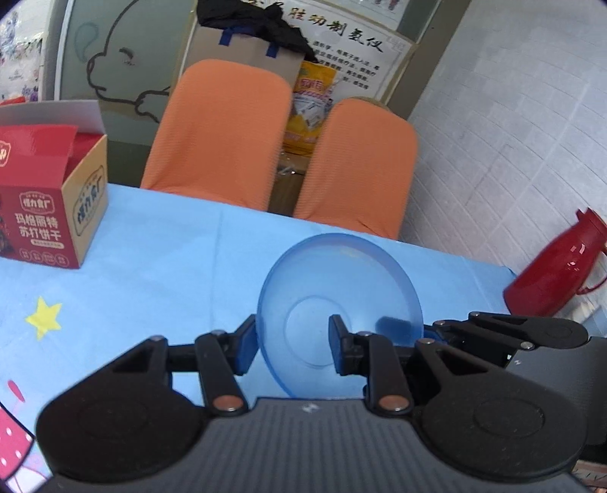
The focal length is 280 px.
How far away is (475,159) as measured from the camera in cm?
82.3

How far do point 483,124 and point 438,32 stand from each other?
575 millimetres

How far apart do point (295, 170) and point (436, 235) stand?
1.899 ft

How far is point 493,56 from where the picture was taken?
70.6 cm

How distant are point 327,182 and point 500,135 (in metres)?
0.605

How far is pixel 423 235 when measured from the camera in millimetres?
1039

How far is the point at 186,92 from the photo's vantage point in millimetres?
636

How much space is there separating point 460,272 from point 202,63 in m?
0.846

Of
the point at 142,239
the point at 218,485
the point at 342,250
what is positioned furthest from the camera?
the point at 142,239

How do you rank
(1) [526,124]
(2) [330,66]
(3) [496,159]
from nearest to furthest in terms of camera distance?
(1) [526,124]
(3) [496,159]
(2) [330,66]

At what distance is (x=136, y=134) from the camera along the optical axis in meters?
1.140

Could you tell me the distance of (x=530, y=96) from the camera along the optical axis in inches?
22.90

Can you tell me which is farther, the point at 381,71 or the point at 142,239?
the point at 381,71

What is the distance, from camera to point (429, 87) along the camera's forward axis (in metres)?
1.085

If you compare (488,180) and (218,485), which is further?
(488,180)

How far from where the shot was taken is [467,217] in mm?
834

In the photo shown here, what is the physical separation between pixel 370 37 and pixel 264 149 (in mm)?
772

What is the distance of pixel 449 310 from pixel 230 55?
1018 millimetres

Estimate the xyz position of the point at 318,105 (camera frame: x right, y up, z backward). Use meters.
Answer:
(0.021, 0.610, -1.064)

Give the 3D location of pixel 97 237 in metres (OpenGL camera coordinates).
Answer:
(-0.270, 0.019, -0.278)

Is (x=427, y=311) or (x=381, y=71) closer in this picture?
(x=427, y=311)

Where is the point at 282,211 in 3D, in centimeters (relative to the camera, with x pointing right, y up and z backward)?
(-12.4, 16.2, -110.9)

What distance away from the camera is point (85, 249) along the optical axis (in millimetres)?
253
